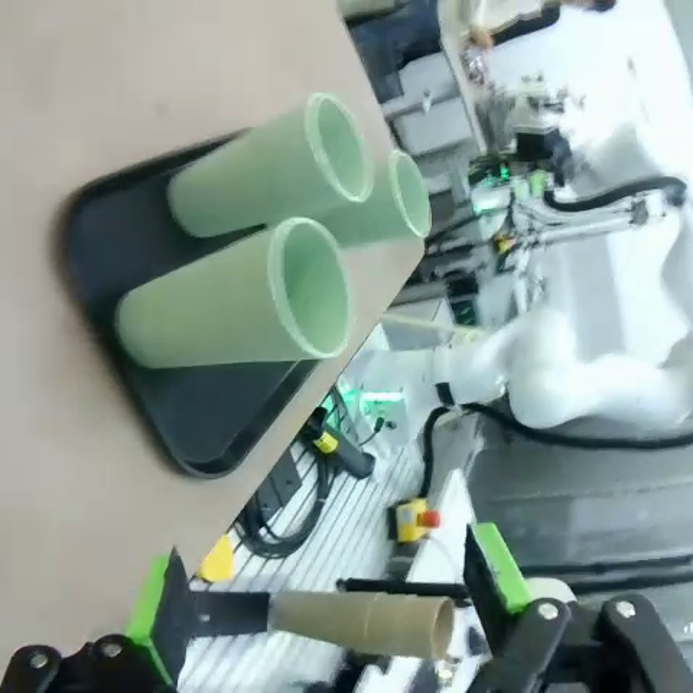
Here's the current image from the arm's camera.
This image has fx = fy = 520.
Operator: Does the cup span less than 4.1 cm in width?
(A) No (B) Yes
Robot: (A)
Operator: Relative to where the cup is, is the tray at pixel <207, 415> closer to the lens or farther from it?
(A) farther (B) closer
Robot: (A)
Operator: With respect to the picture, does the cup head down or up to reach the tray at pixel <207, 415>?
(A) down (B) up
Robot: (A)
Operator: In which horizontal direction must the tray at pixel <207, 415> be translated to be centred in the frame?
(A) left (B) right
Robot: (B)
